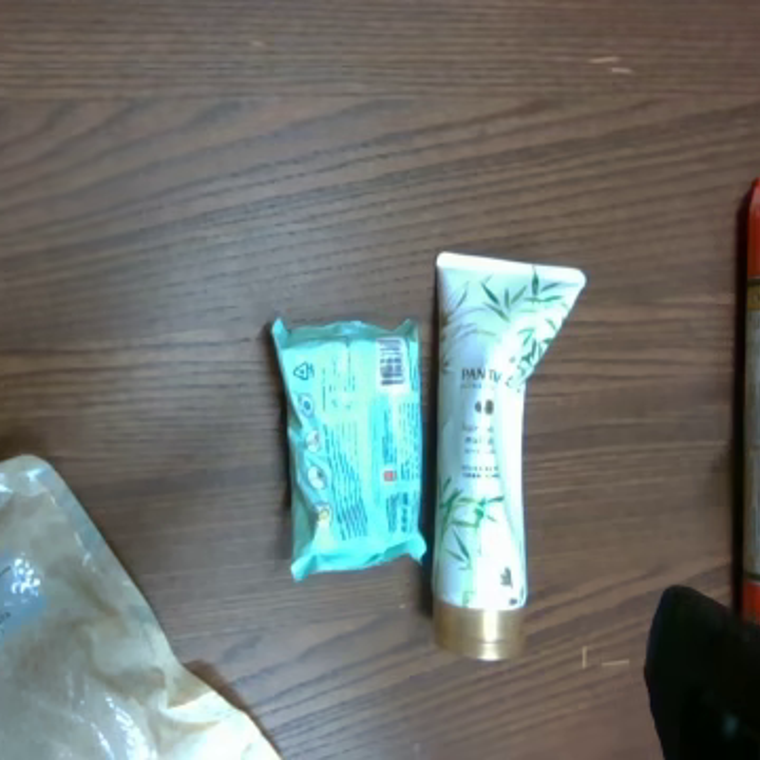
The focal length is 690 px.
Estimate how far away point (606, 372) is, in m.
0.407
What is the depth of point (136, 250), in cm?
34.9
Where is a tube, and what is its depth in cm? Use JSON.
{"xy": [507, 298], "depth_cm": 36.0}
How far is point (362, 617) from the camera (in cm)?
37.9
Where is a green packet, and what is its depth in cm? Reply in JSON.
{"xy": [347, 359], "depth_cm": 34.6}
